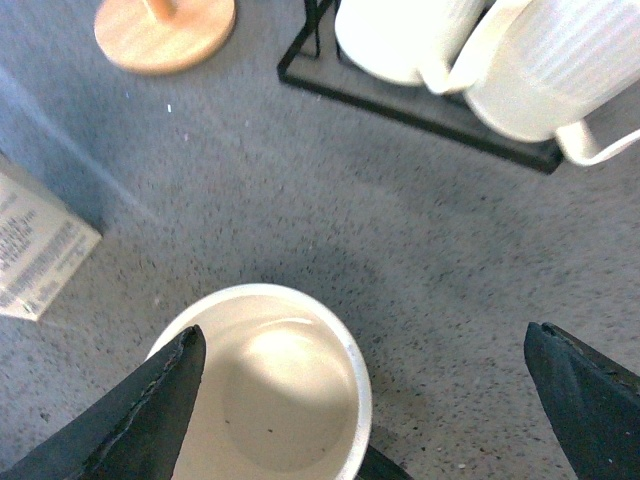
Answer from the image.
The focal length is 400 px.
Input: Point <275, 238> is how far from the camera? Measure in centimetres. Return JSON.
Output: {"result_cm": 27.8}
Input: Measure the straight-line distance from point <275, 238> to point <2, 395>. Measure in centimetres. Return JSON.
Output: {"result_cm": 20.5}
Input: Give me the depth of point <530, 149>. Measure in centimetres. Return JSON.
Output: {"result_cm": 27.8}
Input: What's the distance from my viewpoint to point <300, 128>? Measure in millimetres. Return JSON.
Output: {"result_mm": 312}
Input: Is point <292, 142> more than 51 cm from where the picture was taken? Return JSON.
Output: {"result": false}
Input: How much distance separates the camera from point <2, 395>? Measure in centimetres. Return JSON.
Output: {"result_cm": 25.8}
